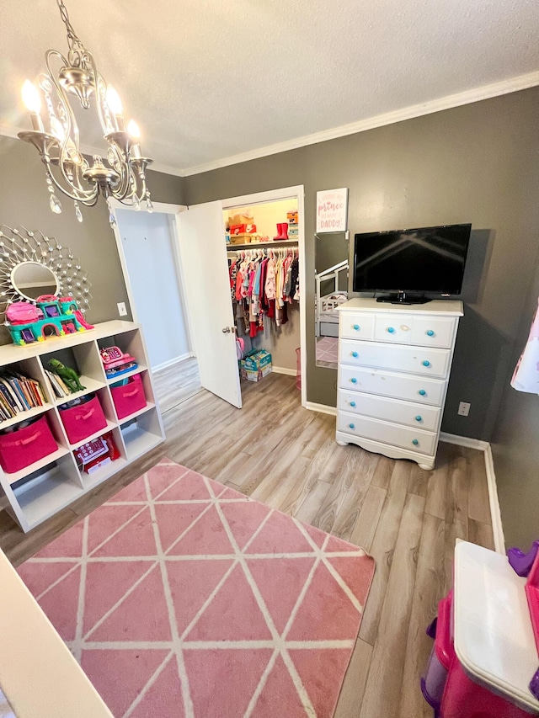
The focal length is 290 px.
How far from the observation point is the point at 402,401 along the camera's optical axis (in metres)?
2.00

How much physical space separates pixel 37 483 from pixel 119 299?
1.55 metres

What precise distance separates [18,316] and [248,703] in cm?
225

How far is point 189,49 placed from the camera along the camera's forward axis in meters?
1.22

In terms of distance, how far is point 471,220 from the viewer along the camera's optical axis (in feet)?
6.16

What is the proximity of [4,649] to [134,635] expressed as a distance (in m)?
0.96

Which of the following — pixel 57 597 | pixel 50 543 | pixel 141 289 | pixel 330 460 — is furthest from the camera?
pixel 141 289

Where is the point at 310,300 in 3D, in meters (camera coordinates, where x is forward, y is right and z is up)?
(2.63, 0.37, 0.54)

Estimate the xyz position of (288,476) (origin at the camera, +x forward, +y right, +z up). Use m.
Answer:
(2.09, 0.14, -0.86)

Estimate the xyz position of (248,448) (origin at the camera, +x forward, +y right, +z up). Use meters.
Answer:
(2.42, -0.17, -0.75)

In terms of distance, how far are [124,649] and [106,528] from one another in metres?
0.70

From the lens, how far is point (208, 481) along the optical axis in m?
2.07

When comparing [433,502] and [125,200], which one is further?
[125,200]

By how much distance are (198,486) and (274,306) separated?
85.1 inches

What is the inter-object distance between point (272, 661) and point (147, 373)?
1.95 m

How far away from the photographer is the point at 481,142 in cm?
175

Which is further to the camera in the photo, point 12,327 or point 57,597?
point 12,327

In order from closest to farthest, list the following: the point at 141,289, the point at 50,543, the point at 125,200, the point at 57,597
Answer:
the point at 57,597
the point at 50,543
the point at 125,200
the point at 141,289

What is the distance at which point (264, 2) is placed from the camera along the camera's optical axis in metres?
1.03

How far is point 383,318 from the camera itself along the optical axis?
1.89 m

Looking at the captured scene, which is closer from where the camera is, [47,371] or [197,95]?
[197,95]

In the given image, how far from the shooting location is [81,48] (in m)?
0.95

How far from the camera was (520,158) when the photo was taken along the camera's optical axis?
5.53 feet
